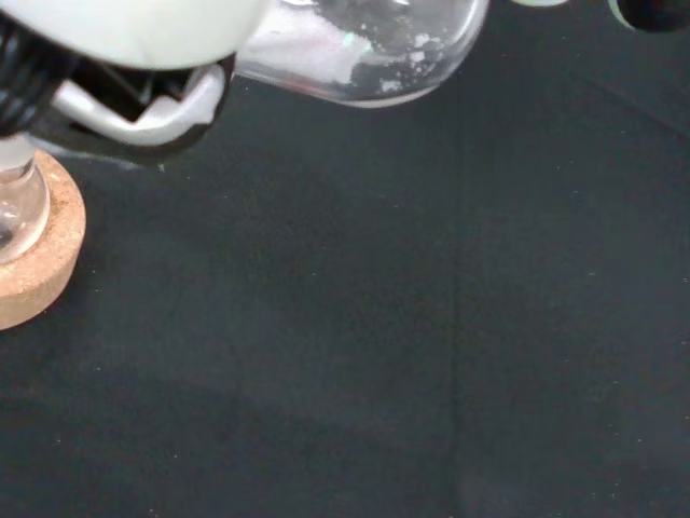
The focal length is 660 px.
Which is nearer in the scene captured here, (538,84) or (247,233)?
(247,233)

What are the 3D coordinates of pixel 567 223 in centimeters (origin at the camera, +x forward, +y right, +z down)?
(48.2, 16.0, -2.6)

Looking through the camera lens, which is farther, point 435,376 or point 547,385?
point 547,385

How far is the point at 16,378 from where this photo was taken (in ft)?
0.83

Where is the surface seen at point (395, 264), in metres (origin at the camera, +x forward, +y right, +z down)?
(0.379, 0.027, 0.003)

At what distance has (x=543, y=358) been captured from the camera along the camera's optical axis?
398mm

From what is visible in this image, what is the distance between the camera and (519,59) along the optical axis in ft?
1.88

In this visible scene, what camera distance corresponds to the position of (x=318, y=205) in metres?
0.37

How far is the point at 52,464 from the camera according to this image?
0.24 meters

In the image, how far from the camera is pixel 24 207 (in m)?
0.24

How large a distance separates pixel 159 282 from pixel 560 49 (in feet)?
1.56

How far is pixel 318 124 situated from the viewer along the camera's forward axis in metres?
0.41

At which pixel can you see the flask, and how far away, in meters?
[16, 205], 0.236 meters

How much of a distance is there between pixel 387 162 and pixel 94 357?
0.22 metres

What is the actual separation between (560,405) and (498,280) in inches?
3.26

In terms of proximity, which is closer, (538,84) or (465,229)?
(465,229)

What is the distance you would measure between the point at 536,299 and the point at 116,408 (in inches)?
10.51

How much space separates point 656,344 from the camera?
1.508 feet

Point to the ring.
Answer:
(33, 260)
